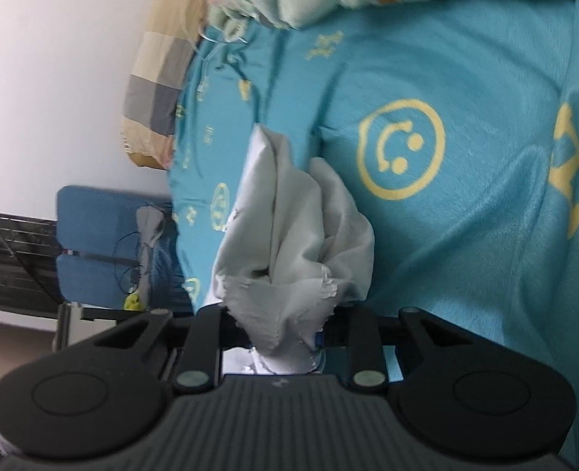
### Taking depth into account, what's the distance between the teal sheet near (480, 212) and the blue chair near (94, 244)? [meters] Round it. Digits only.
1.60

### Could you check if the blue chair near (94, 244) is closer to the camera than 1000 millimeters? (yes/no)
No

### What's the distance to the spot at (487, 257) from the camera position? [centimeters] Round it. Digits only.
13

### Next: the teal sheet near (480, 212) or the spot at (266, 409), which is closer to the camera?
spot at (266, 409)

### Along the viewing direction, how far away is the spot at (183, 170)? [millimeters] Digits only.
764

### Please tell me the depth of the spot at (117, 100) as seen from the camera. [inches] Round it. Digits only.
40

